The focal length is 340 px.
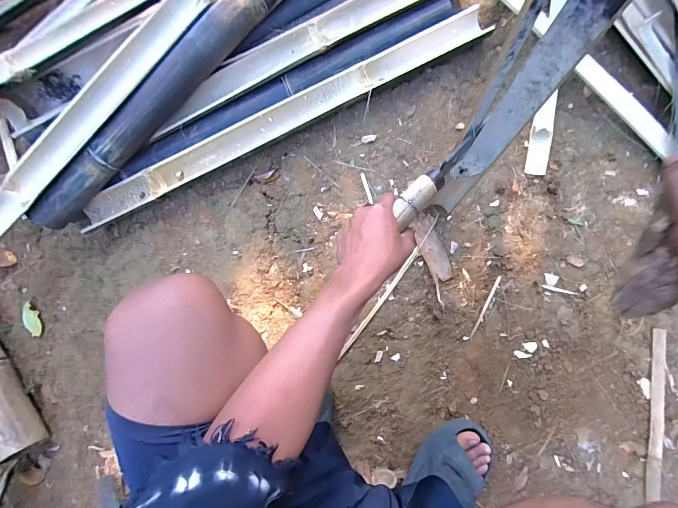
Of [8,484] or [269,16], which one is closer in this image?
[269,16]

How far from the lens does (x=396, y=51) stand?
0.656 meters

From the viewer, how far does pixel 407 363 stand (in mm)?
643

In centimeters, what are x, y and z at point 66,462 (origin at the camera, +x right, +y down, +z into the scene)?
(-57.7, 44.3, 76.1)

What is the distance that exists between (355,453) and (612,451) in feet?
1.501

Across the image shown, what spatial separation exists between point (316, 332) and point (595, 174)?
2.070ft

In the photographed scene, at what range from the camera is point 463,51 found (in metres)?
0.686

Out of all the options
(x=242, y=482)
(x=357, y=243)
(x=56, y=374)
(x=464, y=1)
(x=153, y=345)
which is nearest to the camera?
(x=242, y=482)

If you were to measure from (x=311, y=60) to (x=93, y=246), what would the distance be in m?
0.604

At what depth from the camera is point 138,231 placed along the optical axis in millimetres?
748

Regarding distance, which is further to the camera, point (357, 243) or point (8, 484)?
point (8, 484)

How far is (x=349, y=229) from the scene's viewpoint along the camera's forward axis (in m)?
0.418

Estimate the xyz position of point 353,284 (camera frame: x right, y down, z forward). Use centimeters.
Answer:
(1.7, 3.2, 36.8)

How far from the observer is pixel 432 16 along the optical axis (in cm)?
64.9

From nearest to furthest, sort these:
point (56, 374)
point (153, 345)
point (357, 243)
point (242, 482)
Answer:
point (242, 482)
point (153, 345)
point (357, 243)
point (56, 374)

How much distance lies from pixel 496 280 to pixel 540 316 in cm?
9.9

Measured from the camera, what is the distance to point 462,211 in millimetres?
650

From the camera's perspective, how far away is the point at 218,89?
0.696m

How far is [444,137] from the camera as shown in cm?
66.8

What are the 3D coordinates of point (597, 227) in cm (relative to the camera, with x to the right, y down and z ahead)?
(48.1, -4.9, 61.5)

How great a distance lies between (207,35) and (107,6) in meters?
0.219

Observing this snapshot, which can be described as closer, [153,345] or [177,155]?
[153,345]

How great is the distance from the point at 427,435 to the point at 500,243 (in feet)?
1.252
